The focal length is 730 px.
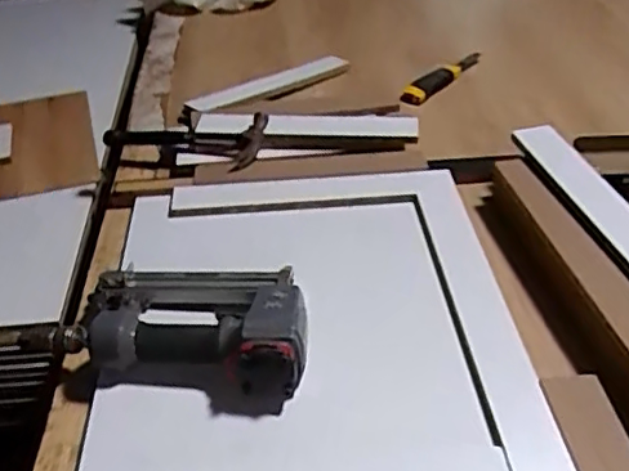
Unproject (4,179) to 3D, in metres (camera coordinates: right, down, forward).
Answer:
(-0.465, -0.084, 1.085)

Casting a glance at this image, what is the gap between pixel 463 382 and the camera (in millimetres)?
684

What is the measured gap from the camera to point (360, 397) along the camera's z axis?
68.1cm

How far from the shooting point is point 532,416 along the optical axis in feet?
2.103

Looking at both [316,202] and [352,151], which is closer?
[316,202]

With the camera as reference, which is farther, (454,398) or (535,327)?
(535,327)

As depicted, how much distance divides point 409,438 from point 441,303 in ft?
0.652

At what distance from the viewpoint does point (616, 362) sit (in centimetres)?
64.3

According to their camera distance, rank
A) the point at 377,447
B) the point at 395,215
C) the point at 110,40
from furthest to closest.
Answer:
the point at 110,40, the point at 395,215, the point at 377,447

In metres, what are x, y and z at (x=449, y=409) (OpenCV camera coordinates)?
(0.119, 0.155, 0.652)

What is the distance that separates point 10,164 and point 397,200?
0.615 metres

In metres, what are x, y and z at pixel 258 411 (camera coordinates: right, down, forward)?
(-0.050, 0.157, 0.653)

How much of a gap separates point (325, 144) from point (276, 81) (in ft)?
0.762

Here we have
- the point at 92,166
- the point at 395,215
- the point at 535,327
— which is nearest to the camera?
the point at 535,327

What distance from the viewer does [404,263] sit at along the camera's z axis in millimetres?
840

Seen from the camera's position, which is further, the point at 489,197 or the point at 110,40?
the point at 110,40

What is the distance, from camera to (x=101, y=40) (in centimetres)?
159.9

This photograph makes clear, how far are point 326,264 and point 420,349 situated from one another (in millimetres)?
180

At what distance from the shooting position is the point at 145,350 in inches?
26.94

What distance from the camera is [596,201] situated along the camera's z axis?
830mm

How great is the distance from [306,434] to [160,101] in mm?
710

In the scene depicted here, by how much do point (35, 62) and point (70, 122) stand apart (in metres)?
0.427

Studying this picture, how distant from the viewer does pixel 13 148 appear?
115.0cm
